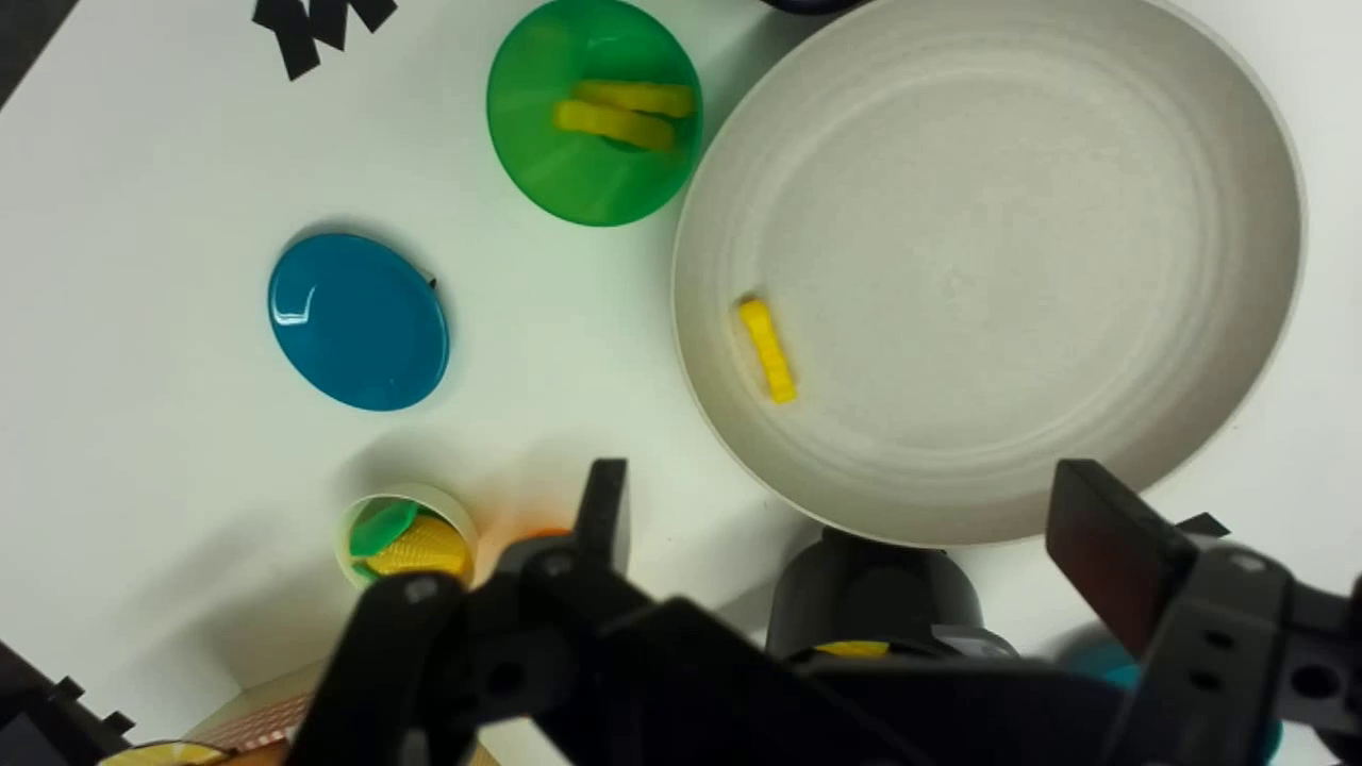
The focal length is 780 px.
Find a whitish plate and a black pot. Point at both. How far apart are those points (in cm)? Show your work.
Whitish plate: pixel (1011, 267), depth ≈ 34.6 cm
Black pot: pixel (873, 586), depth ≈ 37.3 cm
Difference in the image plane ≈ 15.8 cm
Depth difference = 37.3 - 34.6 = 2.7 cm
Distance = sqrt(difference in the image plane^2 + depth difference^2) = sqrt(15.8^2 + 2.7^2) = 16.0 cm
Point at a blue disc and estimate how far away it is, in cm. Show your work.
Pixel: (362, 323)
Edges: (275, 266), (443, 378)
Size in the image = sqrt((443 - 275)^2 + (378 - 266)^2) = 202 px
Actual size ≈ 9.9 cm
Depth = focal length * actual size / size in the image = 780 * 9.9 / 202 = 38.2 cm
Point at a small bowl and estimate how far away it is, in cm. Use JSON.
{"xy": [447, 504], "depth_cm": 42.3}
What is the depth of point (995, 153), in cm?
32.6
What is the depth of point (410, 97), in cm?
35.7
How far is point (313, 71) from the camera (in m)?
0.358
